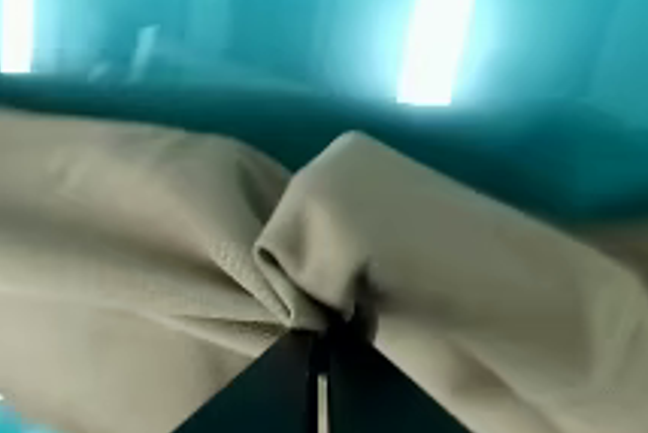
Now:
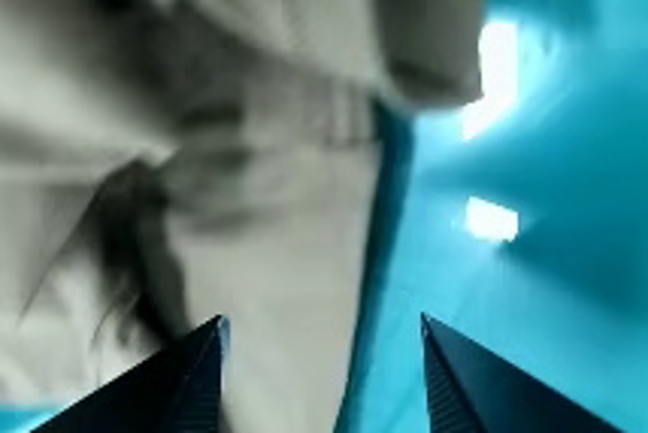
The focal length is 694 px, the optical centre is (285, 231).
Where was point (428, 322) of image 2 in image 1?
on the gripper
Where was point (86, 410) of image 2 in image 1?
on the gripper
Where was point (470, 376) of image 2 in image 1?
on the gripper
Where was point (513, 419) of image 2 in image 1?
on the gripper
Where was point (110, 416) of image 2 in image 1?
on the gripper
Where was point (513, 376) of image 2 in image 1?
on the gripper
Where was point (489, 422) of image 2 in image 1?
on the gripper
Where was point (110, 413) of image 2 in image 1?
on the gripper
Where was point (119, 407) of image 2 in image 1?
on the gripper
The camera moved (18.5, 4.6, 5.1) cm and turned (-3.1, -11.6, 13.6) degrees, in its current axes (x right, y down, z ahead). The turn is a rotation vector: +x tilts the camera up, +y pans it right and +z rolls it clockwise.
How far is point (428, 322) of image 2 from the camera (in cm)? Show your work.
Same point in image 1: it moves with the camera, so can't triangulate
Estimated depth ≈ 15.9 cm
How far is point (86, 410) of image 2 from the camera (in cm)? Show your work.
Same point in image 1: it moves with the camera, so can't triangulate
Estimated depth ≈ 11.7 cm
